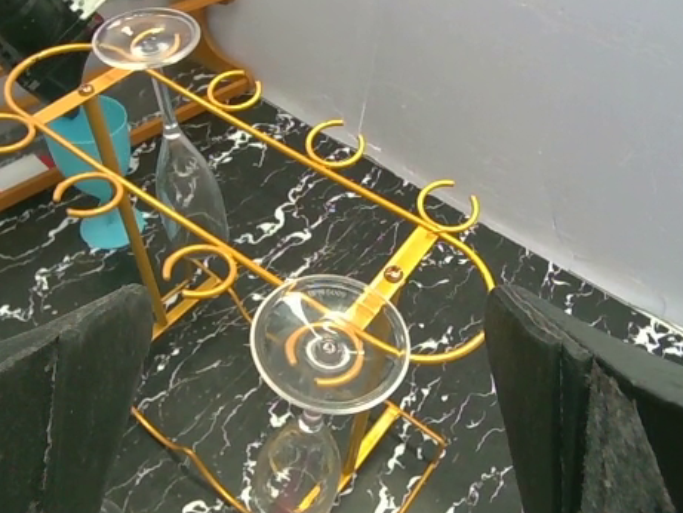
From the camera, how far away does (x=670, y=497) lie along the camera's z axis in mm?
70

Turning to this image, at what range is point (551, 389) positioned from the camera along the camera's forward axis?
0.11 m

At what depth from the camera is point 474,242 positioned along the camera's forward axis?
76.6cm

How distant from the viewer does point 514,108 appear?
692 mm

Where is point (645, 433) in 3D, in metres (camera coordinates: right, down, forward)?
(0.039, 0.023, 0.075)

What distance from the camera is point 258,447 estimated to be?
0.57 metres

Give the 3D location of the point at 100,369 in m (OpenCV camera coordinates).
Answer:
(-0.048, 0.022, 0.117)

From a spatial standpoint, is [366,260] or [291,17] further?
[291,17]

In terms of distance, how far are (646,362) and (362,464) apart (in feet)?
1.67

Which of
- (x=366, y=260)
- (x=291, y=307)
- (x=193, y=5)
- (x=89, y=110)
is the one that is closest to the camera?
(x=291, y=307)

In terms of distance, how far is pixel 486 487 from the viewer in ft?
1.85

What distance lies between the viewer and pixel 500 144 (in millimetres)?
730

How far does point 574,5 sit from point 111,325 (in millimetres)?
610

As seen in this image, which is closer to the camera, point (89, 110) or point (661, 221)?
point (89, 110)

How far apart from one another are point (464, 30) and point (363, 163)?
24.4 centimetres

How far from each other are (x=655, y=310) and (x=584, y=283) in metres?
0.09

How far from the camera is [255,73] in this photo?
92.9cm

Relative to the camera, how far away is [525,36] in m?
0.63

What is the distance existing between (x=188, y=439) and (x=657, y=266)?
0.57 meters

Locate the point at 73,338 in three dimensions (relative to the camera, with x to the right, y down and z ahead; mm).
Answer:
(-48, 15, 105)

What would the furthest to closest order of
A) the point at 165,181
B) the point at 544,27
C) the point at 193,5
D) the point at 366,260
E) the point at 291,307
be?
the point at 193,5 > the point at 366,260 > the point at 544,27 > the point at 165,181 > the point at 291,307

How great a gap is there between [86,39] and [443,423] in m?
0.51
